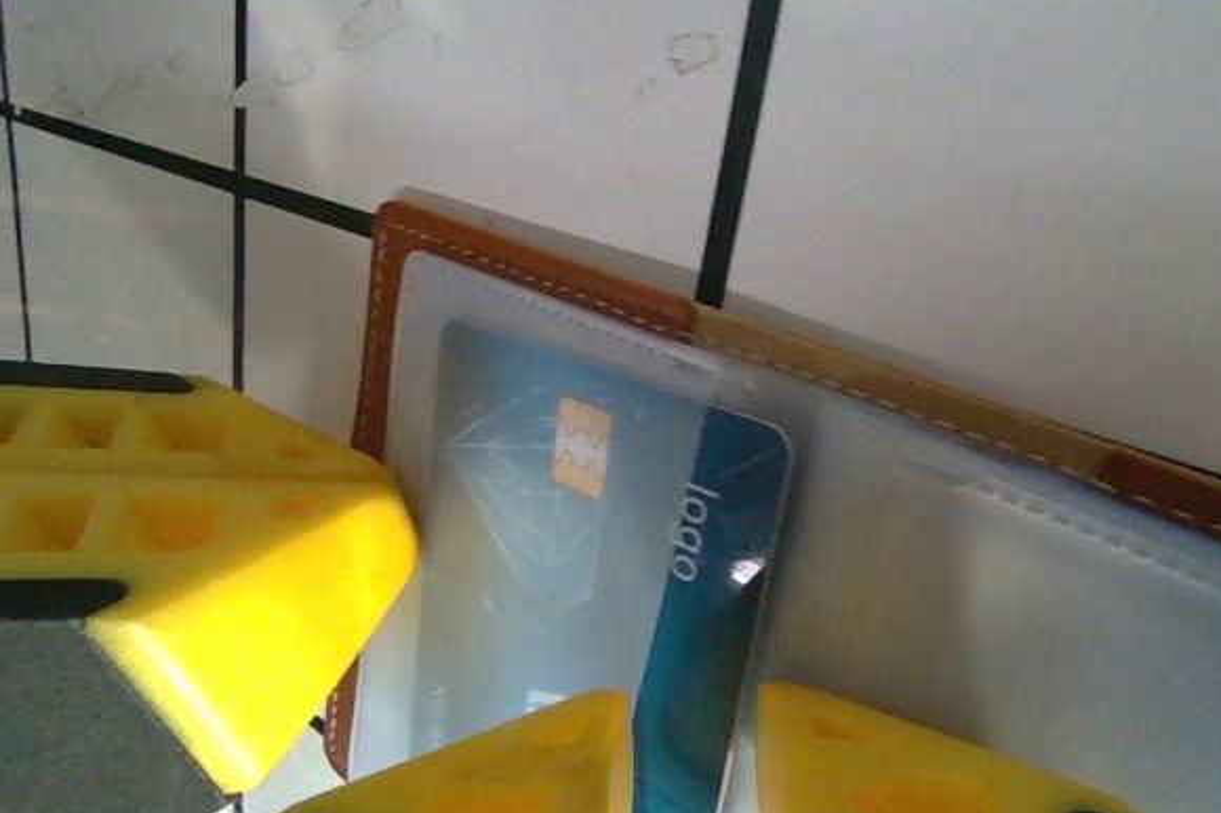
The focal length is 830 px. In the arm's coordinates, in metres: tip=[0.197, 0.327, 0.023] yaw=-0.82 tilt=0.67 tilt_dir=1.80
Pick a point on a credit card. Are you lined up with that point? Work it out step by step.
Credit card: at (569, 542)
Where the gripper would land, going straight down: (710, 716)
Gap right in the image ≈ -0.020 m
Gap up in the image ≈ 0.018 m
Image right, in the arm's axes = (cos(yaw), sin(yaw)) = (cos(-0.82), sin(-0.82)) = (0.682, -0.731)
Image up, in the arm's axes = (-sin(yaw), cos(yaw)) = (0.731, 0.682)
Move = gap right × image right + gap up × image up = -0.020 × (0.682, -0.731) + 0.018 × (0.731, 0.682) = (0.000, 0.027) m
Target = tip + move = (0.197, 0.327) + (0.000, 0.027) = (0.197, 0.354) m
Distance to move = √(0.000² + 0.027²) = 0.027 m
Lined up (within 0.02 m)? 0.027 ≥ 0.02, so no
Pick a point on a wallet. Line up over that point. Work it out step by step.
Wallet: at (527, 258)
Where the gripper would land, going straight down: (710, 716)
Gap right in the image ≈ -0.029 m
Gap up in the image ≈ 0.053 m
Image right, in the arm's axes = (cos(yaw), sin(yaw)) = (cos(-0.82), sin(-0.82)) = (0.682, -0.731)
Image up, in the arm's axes = (-sin(yaw), cos(yaw)) = (0.731, 0.682)
Move = gap right × image right + gap up × image up = -0.029 × (0.682, -0.731) + 0.053 × (0.731, 0.682) = (0.019, 0.057) m
Target = tip + move = (0.197, 0.327) + (0.019, 0.057) = (0.216, 0.384) m
Distance to move = √(0.019² + 0.057²) = 0.060 m
Lined up to begin with (within 0.02 m)? 0.060 ≥ 0.02, so no
